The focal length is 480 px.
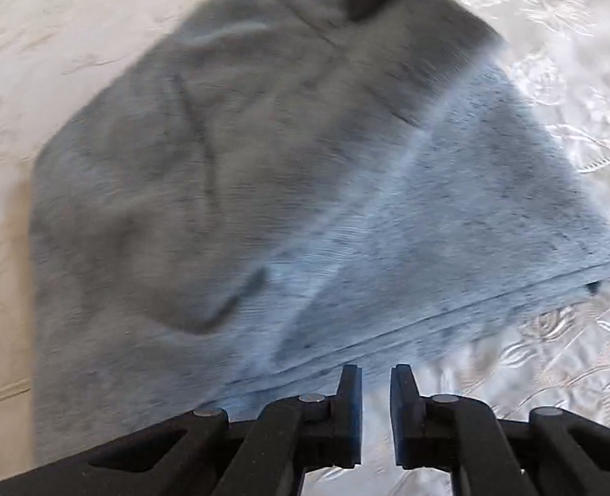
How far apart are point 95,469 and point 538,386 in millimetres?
185

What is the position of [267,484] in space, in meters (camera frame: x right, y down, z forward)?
(-0.007, 0.036, 0.067)

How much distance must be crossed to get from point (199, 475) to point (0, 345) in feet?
0.841

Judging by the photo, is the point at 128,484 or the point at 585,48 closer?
the point at 128,484

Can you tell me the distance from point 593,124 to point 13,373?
0.409m

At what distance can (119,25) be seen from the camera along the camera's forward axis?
43.0 cm

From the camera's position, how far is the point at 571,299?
0.206 m

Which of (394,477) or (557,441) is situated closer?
(557,441)

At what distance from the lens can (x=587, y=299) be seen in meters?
0.206

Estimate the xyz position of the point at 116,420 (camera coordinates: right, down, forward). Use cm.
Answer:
(-8.8, 7.7, 19.7)

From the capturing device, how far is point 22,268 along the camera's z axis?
0.287m

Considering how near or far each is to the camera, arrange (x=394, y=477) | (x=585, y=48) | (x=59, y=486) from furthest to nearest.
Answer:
(x=585, y=48) > (x=394, y=477) > (x=59, y=486)

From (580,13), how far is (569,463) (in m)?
0.436

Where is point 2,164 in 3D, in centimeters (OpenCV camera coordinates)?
(-26.2, -7.2, 34.6)

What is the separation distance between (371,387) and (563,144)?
195 millimetres

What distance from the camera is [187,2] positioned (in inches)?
16.84

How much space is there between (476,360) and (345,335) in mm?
60

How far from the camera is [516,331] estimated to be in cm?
20.5

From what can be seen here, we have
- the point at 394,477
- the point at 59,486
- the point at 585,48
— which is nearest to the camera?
the point at 59,486

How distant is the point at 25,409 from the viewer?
236 millimetres

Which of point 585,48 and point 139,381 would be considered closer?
point 139,381

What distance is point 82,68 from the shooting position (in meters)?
0.396

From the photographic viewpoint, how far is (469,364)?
0.659 ft
